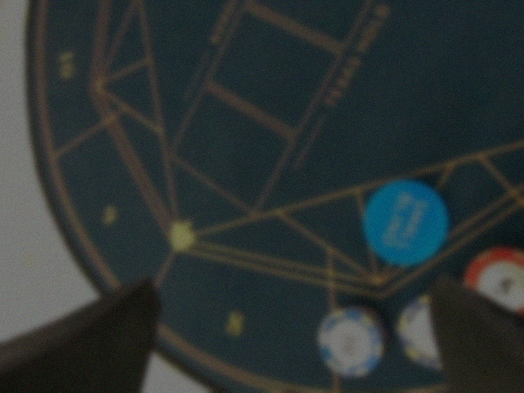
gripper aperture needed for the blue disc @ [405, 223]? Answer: Approx. 5.0 centimetres.
